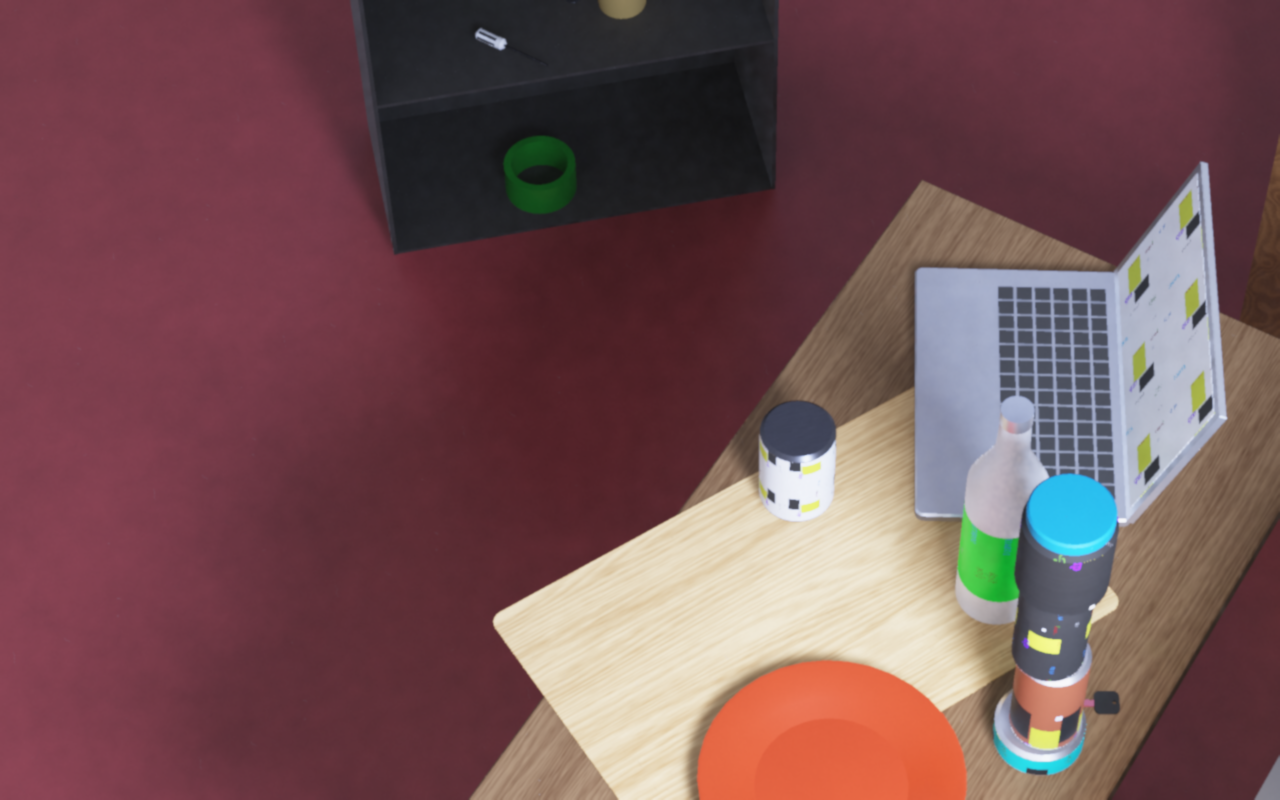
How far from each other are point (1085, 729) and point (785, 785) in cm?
28.4

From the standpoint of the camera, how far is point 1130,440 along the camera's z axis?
10.071 feet

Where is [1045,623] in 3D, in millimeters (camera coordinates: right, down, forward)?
(352, 194, 2682)

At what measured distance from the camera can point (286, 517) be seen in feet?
12.68

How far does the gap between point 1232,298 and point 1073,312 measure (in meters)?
0.91

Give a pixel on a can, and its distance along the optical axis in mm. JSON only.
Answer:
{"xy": [797, 460], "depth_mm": 2969}

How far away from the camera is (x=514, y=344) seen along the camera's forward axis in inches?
158.12

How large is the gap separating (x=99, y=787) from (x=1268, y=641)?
140.6cm

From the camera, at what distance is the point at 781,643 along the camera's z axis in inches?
117.09

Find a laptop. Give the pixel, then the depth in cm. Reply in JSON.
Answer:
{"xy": [1076, 362], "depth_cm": 314.7}

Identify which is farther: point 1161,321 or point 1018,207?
point 1018,207

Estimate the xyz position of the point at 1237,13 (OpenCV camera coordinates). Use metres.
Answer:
(0.836, -0.541, 4.328)

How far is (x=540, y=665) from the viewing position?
2966 mm

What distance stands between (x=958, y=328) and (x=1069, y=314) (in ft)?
0.38

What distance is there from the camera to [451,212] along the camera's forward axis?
414.3cm

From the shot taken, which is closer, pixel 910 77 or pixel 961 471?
pixel 961 471

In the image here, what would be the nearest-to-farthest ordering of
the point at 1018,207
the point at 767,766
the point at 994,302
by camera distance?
the point at 767,766, the point at 994,302, the point at 1018,207

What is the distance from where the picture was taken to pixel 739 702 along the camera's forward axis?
9.557ft

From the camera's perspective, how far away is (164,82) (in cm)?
430.0
